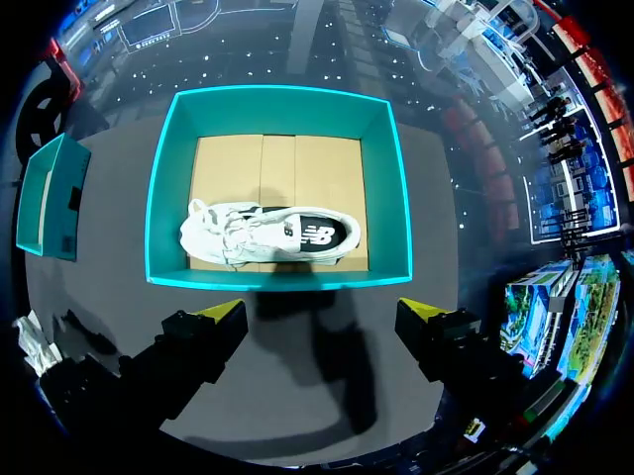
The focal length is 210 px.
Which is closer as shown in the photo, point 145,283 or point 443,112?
point 145,283

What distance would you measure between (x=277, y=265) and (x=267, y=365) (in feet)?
0.684

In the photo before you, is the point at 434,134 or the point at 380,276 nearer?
the point at 380,276

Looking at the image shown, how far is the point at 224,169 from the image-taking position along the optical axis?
367 mm

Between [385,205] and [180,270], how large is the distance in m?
0.371

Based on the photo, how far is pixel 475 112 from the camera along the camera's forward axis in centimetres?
61.1

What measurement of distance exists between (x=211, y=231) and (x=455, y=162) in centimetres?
64.4

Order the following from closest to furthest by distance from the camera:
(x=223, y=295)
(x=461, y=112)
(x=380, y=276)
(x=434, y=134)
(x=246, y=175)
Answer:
(x=380, y=276) < (x=223, y=295) < (x=246, y=175) < (x=434, y=134) < (x=461, y=112)

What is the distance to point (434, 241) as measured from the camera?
1.506ft

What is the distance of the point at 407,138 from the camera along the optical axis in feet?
1.584

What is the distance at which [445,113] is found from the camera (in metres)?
0.546

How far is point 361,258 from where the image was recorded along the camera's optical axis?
0.406m

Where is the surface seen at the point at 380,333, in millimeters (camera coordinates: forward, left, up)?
(399, -128, -228)

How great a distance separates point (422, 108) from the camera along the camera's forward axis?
518 mm

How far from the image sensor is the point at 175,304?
319 mm

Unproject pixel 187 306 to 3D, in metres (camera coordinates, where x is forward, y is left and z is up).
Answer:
(0.325, 0.257, -0.150)

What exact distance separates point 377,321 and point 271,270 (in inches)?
9.56

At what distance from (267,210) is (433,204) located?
39.9 cm

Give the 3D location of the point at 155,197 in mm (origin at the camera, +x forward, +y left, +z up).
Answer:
(221, 229, 42)

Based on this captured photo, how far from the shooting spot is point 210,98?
262 mm

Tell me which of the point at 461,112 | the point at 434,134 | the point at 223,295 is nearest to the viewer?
the point at 223,295

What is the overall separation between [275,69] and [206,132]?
0.260 m

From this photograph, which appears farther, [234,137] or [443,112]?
[443,112]
